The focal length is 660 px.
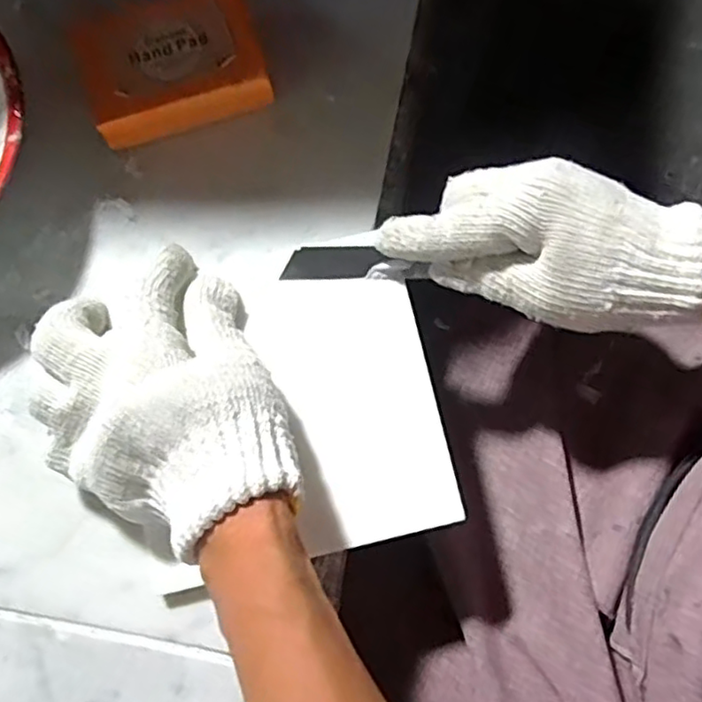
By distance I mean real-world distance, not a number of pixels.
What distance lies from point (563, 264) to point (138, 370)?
0.617 feet

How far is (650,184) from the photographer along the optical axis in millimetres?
1200

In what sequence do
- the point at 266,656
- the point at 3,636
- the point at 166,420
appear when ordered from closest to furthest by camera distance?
1. the point at 266,656
2. the point at 166,420
3. the point at 3,636

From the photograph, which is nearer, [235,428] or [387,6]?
[235,428]

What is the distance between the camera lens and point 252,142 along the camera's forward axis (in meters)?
0.36

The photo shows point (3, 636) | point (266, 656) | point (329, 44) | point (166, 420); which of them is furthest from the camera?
point (329, 44)

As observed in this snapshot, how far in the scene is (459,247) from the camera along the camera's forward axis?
306mm

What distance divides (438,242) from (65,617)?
10.05 inches

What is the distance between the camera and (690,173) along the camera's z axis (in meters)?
1.20

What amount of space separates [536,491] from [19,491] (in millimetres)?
281

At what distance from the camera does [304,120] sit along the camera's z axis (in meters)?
0.36

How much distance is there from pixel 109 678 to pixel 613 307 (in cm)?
29.2

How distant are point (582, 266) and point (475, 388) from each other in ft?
0.55

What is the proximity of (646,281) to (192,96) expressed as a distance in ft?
0.78

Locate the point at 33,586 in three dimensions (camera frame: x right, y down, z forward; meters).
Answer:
(-0.155, 0.115, 0.325)

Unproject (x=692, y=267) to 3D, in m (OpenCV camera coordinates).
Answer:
(0.145, -0.035, 0.278)

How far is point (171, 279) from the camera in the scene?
31.5 cm

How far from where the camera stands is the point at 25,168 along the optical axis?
13.85 inches

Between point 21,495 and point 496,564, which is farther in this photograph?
point 496,564

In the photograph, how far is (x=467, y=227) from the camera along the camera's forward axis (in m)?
0.30

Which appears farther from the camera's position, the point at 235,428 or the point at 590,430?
the point at 590,430

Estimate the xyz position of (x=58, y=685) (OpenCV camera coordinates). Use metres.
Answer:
(-0.139, 0.160, 0.319)

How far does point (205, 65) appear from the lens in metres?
0.34
